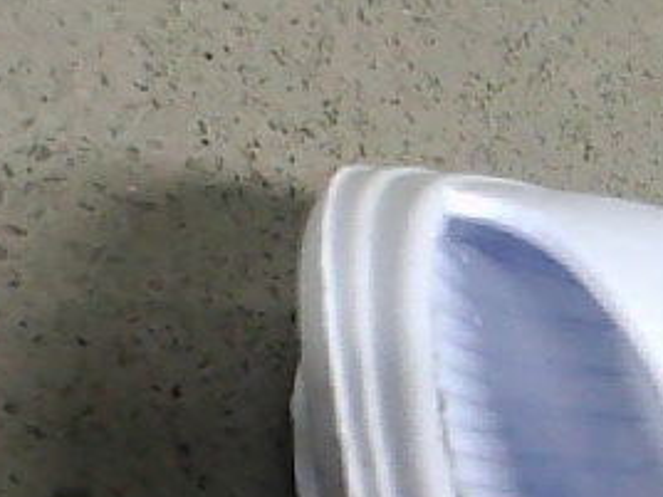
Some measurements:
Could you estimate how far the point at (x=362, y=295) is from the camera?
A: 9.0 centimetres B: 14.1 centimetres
B

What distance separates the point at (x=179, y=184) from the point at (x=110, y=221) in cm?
1.7 centimetres.

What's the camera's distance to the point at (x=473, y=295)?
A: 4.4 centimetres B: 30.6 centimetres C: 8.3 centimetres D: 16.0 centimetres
D

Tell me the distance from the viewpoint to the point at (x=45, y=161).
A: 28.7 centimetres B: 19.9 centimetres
B

